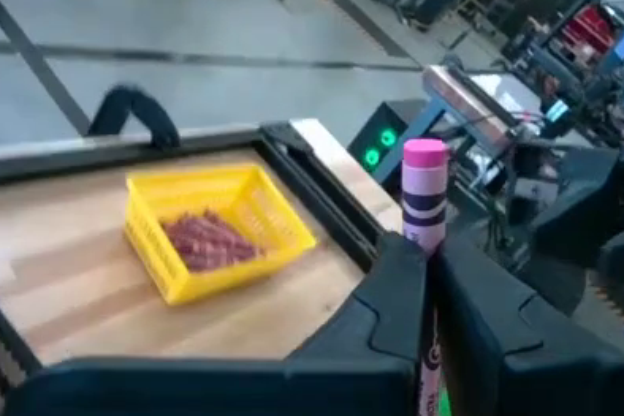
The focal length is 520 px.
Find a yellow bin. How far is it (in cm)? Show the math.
Location: (232, 190)
Edges: (136, 247), (283, 198)
Span in the image = sqrt((283 - 136)^2 + (247 - 198)^2) = 155 px
True span: about 15.0 cm
Distance from the camera = focal length * true span / span in the image = 520 * 15.0 / 155 = 50.3 cm
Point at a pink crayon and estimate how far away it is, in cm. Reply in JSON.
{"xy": [426, 151], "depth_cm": 9.8}
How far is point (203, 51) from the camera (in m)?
2.667
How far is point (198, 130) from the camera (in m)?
0.602
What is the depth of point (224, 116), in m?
2.313
